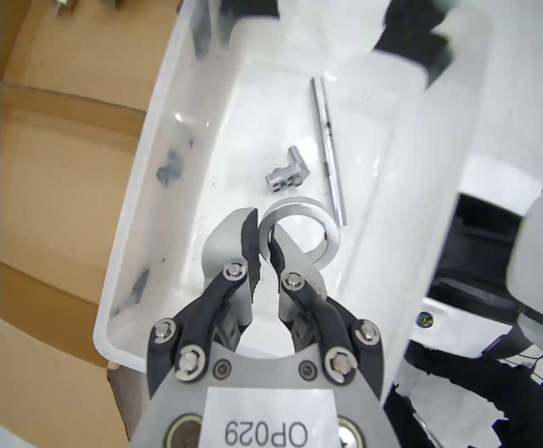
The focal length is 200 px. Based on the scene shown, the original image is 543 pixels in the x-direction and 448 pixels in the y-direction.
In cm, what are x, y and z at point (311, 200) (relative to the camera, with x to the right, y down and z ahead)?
(2.9, -1.8, 12.4)

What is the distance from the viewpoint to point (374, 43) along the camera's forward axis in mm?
201

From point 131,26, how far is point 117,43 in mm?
25

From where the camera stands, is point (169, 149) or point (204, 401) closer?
point (204, 401)

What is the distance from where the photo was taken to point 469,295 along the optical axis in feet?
1.669

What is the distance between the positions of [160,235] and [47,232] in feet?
0.605

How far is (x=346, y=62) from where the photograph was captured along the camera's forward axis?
20.2 cm

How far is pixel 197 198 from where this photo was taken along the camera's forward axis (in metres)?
0.210

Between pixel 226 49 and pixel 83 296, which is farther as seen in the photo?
pixel 83 296

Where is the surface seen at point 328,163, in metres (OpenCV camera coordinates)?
(0.063, -0.064, 0.198)

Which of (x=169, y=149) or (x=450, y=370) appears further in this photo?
(x=450, y=370)

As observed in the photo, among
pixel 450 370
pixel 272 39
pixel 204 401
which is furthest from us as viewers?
pixel 450 370

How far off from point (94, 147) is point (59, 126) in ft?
0.187

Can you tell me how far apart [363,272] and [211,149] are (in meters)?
0.205

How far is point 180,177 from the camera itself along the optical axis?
17.3 cm

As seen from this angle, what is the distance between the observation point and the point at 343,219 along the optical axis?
0.202 meters

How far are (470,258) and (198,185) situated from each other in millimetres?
680

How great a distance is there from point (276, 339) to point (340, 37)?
0.327 meters

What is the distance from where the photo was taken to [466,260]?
1.651 feet

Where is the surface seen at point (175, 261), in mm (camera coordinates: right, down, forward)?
(-89, 33, 205)

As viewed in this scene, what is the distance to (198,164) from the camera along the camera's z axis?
19.8cm

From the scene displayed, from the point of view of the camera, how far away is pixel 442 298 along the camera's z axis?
1.693 ft

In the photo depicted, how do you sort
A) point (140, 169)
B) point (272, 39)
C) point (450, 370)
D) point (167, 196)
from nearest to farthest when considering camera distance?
point (140, 169) < point (167, 196) < point (272, 39) < point (450, 370)
